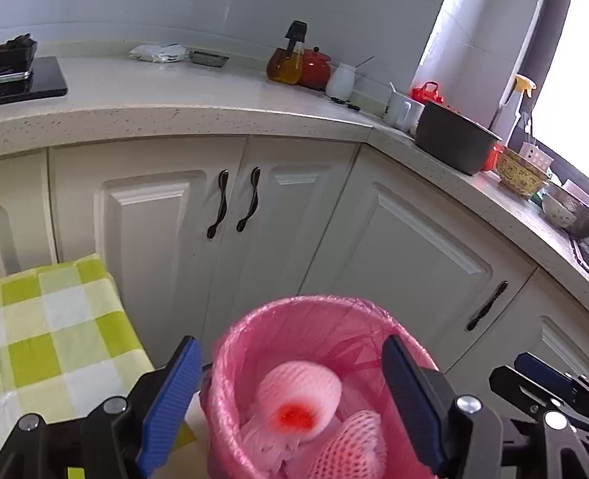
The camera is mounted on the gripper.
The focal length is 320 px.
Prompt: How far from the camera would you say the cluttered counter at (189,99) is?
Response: 38.3 cm from the camera.

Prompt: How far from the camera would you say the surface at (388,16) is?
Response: 76.3 cm from the camera.

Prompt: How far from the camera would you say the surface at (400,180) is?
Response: 63.6 cm from the camera.

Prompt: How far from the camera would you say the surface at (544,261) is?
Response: 43.0 cm from the camera.

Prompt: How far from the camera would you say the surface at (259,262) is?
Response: 71.2 cm from the camera.

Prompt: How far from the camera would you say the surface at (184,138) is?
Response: 40.8 cm from the camera.

